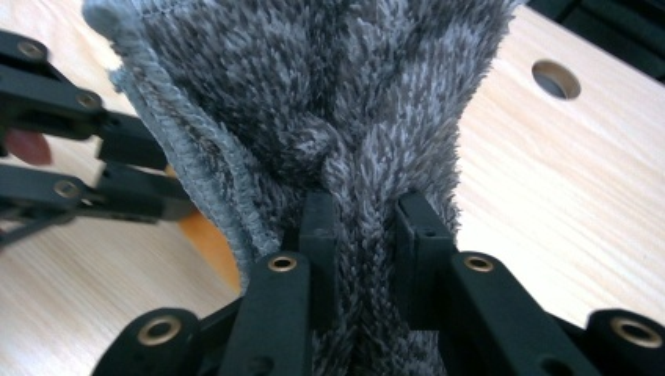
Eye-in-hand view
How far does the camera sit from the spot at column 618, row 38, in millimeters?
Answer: 1092 mm
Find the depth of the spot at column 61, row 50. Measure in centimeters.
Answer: 24.0 cm
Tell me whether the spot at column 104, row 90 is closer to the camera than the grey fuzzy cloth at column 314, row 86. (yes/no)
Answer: no
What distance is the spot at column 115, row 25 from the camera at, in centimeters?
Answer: 6.7 cm
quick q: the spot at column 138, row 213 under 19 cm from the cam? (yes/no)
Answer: yes
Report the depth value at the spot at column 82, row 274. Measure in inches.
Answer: 7.1 in
